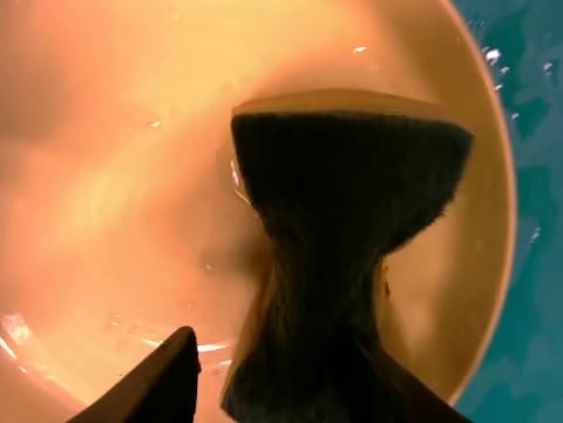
Q1. The dark sponge at pixel (348, 201) sideways from the fingers: how far? (Unit: cm)
A1. Right: 1.8 centimeters

Q2. Approach-axis distance from fingertips to the dark sponge at pixel (348, 201), please. (Unit: cm)
A2. About 0.5 centimeters

